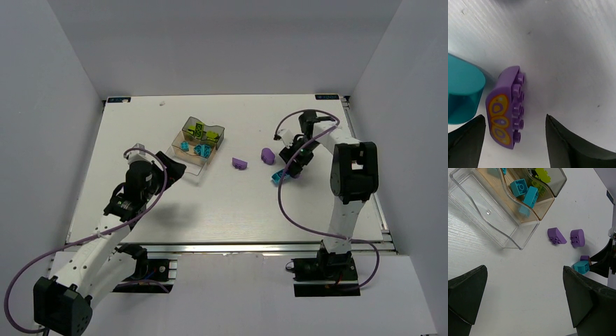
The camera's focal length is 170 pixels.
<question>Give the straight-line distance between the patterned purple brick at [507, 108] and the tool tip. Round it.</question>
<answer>Around 3cm.</answer>
